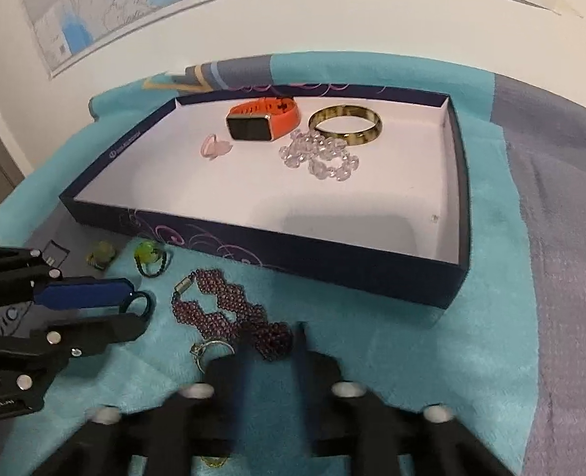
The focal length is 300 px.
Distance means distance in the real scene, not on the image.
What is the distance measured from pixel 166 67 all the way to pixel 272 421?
1.613ft

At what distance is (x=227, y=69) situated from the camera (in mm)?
344

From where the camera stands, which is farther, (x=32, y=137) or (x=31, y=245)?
(x=32, y=137)

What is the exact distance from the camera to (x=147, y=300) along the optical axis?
5.91 inches

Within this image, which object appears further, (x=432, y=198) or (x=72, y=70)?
(x=72, y=70)

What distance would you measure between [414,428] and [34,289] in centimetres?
18.6

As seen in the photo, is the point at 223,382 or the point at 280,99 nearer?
the point at 223,382

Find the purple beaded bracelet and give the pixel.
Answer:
(228, 309)

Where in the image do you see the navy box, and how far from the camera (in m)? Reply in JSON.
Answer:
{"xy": [316, 260], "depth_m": 0.132}

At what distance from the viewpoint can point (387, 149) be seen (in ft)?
0.70

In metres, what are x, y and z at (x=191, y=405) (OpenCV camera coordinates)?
(-0.027, 0.044, 0.067)

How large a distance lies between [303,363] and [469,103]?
302 mm

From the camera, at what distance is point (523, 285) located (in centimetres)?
12.1

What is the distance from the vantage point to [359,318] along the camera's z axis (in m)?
0.13

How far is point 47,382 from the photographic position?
0.275 ft

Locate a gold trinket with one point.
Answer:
(216,461)

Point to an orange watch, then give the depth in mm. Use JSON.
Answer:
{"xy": [262, 121], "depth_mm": 232}

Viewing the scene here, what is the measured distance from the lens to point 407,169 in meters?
0.19

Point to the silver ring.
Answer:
(209, 350)

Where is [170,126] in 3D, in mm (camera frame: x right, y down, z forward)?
(-137, -131, 306)

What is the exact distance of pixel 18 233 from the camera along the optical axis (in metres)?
0.24

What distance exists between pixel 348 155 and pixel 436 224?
78mm
